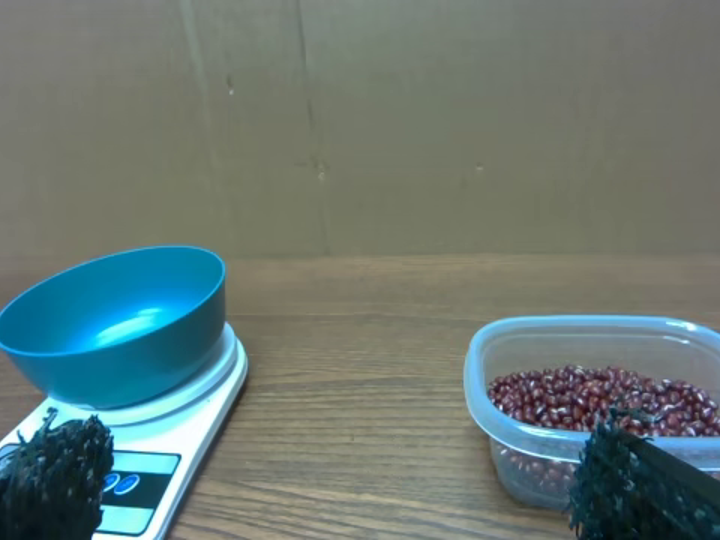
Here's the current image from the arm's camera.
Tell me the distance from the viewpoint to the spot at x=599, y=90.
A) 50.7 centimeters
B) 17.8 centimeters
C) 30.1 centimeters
A
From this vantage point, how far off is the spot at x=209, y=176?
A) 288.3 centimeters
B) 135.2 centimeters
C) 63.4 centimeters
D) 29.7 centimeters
C
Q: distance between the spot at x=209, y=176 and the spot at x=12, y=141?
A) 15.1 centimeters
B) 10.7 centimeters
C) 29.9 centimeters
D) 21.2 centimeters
C
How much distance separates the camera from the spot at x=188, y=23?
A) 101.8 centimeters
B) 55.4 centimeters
B
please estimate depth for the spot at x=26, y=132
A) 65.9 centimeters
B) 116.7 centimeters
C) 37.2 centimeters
A
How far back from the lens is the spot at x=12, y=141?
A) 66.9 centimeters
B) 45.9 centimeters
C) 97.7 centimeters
A
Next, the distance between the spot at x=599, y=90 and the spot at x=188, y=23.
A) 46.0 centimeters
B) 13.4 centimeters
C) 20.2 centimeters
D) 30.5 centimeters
A
